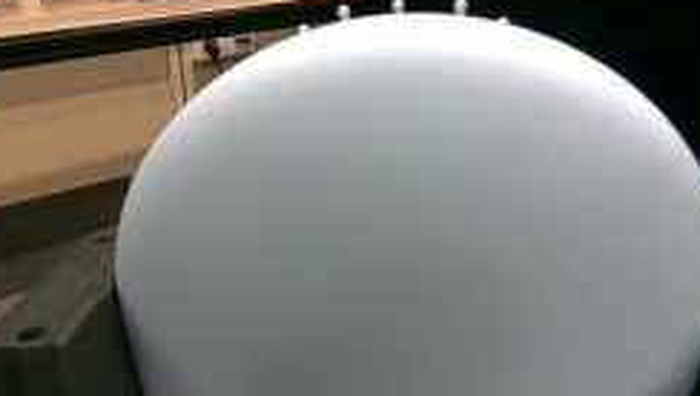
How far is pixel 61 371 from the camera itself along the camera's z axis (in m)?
0.07

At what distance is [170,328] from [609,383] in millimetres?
52

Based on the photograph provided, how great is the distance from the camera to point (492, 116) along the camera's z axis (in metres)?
0.07

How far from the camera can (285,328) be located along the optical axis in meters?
0.07

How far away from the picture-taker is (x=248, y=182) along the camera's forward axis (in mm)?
69

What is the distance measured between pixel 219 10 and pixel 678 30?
2.493 feet

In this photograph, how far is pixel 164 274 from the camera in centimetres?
7.3

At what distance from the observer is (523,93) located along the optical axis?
0.224ft

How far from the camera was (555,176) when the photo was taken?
0.07m

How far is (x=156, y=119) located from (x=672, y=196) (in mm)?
1650

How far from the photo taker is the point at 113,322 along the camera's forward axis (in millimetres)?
79

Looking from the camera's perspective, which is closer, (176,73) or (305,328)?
(305,328)

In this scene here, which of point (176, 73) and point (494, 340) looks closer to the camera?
point (494, 340)

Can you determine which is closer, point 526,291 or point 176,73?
point 526,291

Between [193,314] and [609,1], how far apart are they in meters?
1.16

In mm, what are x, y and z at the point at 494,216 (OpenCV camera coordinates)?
(16, 2, 67)

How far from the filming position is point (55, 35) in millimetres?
924

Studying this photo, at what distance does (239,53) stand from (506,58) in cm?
167.0

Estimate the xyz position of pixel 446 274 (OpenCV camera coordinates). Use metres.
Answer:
(0.010, 0.008, 0.068)

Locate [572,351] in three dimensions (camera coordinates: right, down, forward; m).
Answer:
(0.025, 0.017, 0.070)
